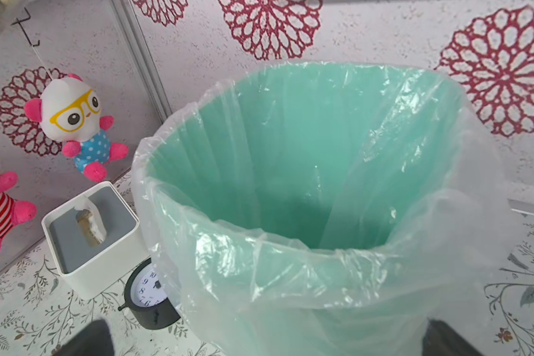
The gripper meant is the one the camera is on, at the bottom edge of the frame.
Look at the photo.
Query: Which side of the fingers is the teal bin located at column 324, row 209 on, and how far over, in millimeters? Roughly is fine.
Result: Right 65 mm
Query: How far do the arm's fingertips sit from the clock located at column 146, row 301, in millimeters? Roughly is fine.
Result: Approx. 394 mm
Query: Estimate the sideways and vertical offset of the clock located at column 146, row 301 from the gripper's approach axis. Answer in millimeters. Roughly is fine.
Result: Left 167 mm, down 264 mm
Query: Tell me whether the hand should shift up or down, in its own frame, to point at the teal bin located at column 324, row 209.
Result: Down
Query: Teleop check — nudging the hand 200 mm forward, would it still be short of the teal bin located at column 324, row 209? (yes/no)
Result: Yes
